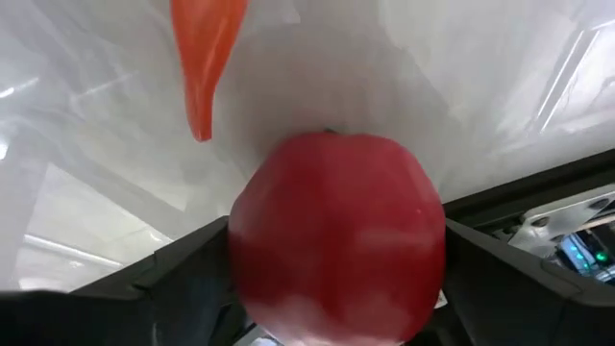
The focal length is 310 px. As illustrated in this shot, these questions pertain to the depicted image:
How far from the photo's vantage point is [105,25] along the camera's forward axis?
67mm

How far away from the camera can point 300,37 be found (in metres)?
0.080

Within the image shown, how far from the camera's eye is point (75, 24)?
0.216ft

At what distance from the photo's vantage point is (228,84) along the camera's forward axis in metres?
0.087

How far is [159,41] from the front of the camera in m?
0.073

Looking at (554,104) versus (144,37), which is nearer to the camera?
(144,37)

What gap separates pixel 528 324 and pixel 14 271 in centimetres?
18.7

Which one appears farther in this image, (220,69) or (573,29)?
(573,29)

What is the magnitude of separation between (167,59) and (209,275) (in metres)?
0.056

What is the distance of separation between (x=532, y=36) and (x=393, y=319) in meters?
0.098

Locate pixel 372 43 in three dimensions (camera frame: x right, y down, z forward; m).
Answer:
(0.018, -0.037, 0.087)

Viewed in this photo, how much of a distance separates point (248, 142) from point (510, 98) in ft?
0.341

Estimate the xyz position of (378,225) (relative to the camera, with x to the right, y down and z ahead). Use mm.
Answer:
(17, 13, 77)

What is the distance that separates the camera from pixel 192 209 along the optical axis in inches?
5.10

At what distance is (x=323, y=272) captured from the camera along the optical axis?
0.076 metres

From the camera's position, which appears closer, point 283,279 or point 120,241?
point 283,279

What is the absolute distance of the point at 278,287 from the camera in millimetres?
82

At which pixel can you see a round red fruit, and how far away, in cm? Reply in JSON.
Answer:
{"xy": [335, 192], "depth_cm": 7.9}
